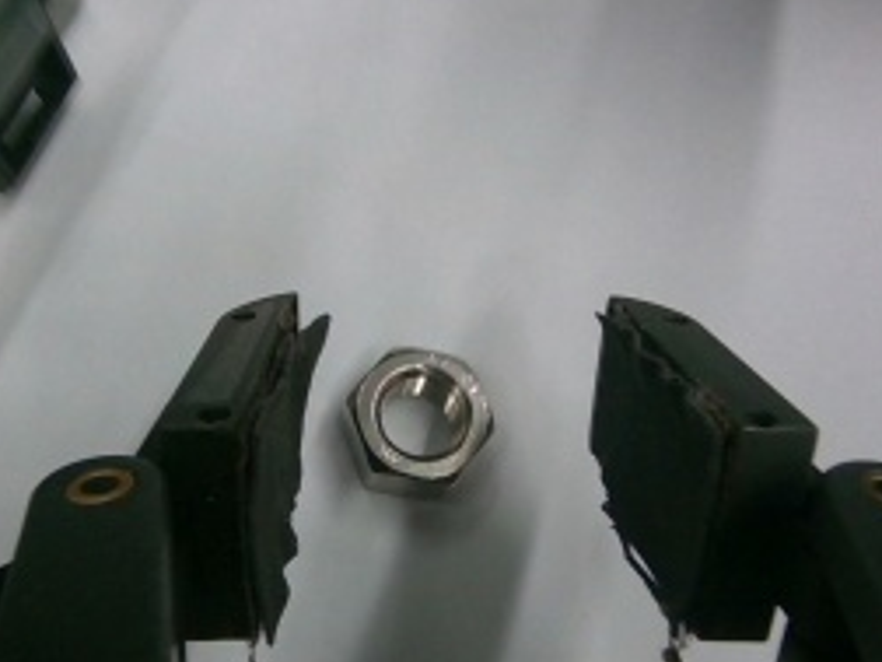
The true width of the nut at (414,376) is 0.022 meters.
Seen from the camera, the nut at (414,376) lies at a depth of 0.118 meters.
